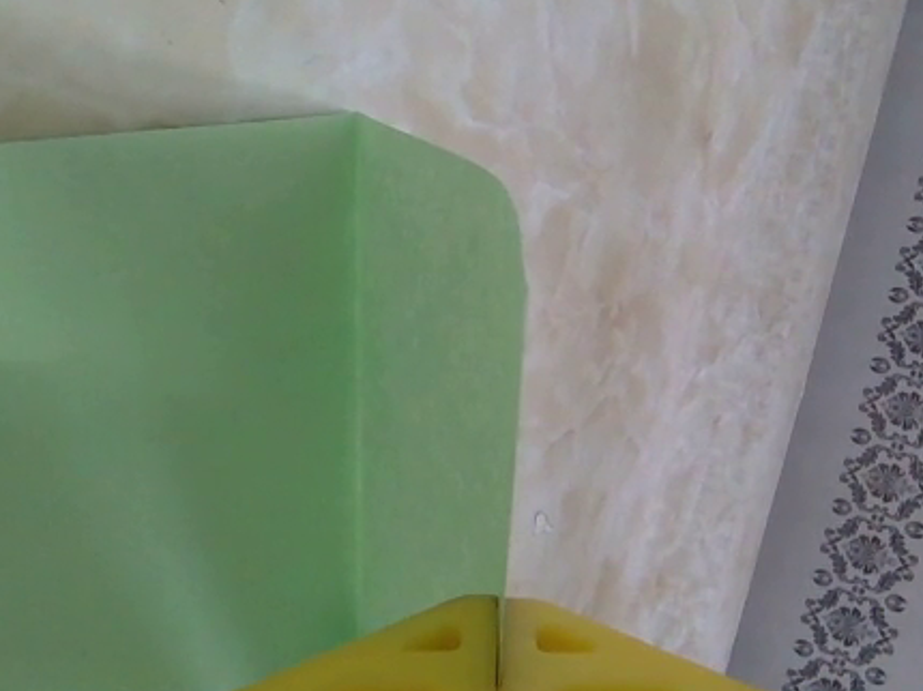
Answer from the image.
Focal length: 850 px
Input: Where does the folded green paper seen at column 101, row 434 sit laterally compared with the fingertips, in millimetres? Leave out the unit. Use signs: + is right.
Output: -54
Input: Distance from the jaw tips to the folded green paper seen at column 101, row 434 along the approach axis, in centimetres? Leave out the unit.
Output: 2.7
